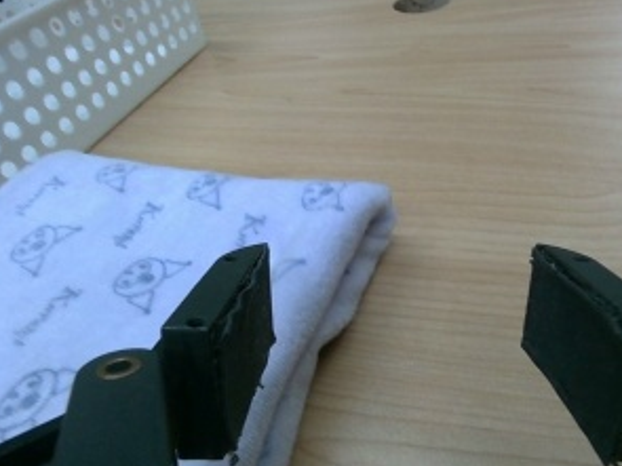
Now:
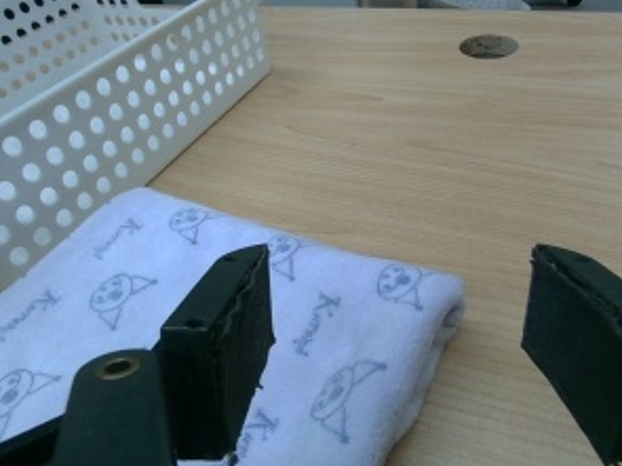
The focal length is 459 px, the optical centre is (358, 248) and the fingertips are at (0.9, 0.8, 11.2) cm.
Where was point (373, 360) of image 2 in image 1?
[294, 258]
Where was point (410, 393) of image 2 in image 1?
[333, 287]
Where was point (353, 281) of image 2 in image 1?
[278, 199]
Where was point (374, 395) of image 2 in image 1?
[293, 286]
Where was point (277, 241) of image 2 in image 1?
[205, 178]
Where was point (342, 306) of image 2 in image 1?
[267, 223]
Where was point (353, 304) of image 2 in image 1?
[278, 219]
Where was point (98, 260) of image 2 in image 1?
[19, 216]
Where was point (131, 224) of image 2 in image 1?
[56, 181]
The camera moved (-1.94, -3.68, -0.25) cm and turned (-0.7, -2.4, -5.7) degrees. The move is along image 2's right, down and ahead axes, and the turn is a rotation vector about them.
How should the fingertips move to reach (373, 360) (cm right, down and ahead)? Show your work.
Same point in image 1: (294, 258)
Lens distortion: small
Corrected for the turn = (294, 258) rotated by (0.7, 2.4, 5.7) degrees = (313, 247)
Parallax in y = 247 − 360 = -113 px
Pixels from centre = 247 − 248 = -1 px
Depth = (focal length × move down − pixels from centre × move ahead) / parallax = (459 × (-3.68) − (-1) × (-0.25)) / (-113) = (-1689.12 − 0.25) / (-113) = -1689.37 / (-113) = 15.0 cm
Right of the camera = (x − centre x) × depth / focal length = (373 − 358) × 15.0 / 459 = 0.5 cm
Down from the camera = (y − centre y) × depth / focal length = (360 − 248) × 15.0 / 459 = 3.7 cm
Offset = (right, down, depth) − fingertips = (0.5, 3.7, 15.0) − (0.9, 0.8, 11.2) = (-0.4, 2.9, 3.8) cm
Is that point where the fingertips would close? no
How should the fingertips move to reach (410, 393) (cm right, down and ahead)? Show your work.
Same point in image 1: (333, 287)
Lens distortion: small
Corrected for the turn = (333, 287) rotated by (0.7, 2.4, 5.7) degrees = (349, 280)
Parallax in y = 280 − 393 = -113 px
Pixels from centre = 280 − 248 = 32 px
Depth = (focal length × move down − pixels from centre × move ahead) / parallax = (459 × (-3.68) − 32 × (-0.25)) / (-113) = (-1689.12 − (-8)) / (-113) = -1681.12 / (-113) = 14.9 cm
Right of the camera = (x − centre x) × depth / focal length = (410 − 358) × 14.9 / 459 = 1.7 cm
Down from the camera = (y − centre y) × depth / focal length = (393 − 248) × 14.9 / 459 = 4.7 cm
Offset = (right, down, depth) − fingertips = (1.7, 4.7, 14.9) − (0.9, 0.8, 11.2) = (0.8, 3.9, 3.7) cm
Is that point where the fingertips would close? no
